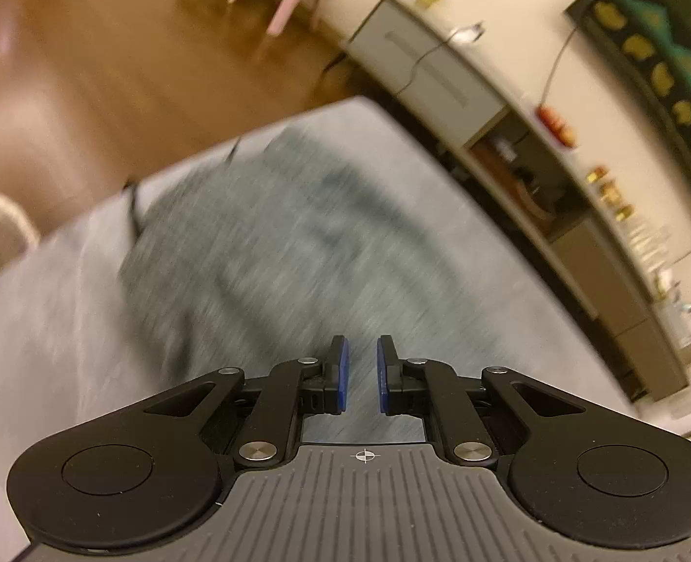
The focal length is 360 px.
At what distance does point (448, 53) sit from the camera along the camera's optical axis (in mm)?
1097

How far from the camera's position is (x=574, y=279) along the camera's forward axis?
1282mm

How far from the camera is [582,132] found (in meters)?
1.26

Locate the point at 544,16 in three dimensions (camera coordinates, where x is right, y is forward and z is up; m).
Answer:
(0.819, 1.063, 1.110)

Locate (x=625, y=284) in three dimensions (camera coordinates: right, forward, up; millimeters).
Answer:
(1131, 1167, -26)

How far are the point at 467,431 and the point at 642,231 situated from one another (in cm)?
179.0

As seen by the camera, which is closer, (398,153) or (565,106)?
(398,153)

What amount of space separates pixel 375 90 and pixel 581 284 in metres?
1.24

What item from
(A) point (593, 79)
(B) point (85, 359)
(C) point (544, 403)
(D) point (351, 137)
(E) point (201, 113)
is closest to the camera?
(C) point (544, 403)

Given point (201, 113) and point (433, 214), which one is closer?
point (433, 214)

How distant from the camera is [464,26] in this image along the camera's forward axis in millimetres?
1276

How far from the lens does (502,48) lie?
4.104 ft

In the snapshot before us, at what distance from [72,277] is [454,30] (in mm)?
1626

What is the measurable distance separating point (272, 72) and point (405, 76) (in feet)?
1.68

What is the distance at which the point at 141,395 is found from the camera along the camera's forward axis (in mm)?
151

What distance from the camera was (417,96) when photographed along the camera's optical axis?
1.24 meters

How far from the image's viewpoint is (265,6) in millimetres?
1497

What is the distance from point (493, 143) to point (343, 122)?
120.0 cm

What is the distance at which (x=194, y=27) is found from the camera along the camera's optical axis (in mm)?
1105

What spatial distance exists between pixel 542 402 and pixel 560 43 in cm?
167.5

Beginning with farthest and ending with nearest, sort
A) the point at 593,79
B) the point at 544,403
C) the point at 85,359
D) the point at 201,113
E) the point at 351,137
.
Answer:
the point at 593,79 > the point at 201,113 > the point at 351,137 > the point at 85,359 > the point at 544,403

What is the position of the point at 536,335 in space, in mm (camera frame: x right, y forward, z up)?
(216, 374, -64)

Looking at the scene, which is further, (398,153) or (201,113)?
(201,113)
